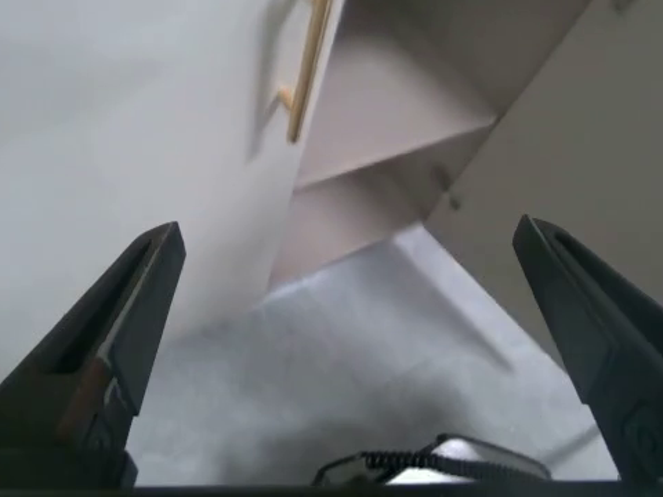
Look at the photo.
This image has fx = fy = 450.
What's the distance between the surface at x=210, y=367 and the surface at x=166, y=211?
About 50.4 cm apart.
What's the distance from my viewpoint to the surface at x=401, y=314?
The depth is 97.7 cm.
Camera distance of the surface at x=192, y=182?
Roughly 35.6 cm.
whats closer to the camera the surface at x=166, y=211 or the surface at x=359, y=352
The surface at x=166, y=211 sits closer.
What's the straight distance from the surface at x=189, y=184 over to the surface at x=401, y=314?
roughly 70.3 cm
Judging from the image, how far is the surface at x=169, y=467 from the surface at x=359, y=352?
40.4 cm
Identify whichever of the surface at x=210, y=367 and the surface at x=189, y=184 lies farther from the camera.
The surface at x=210, y=367 sits farther back.
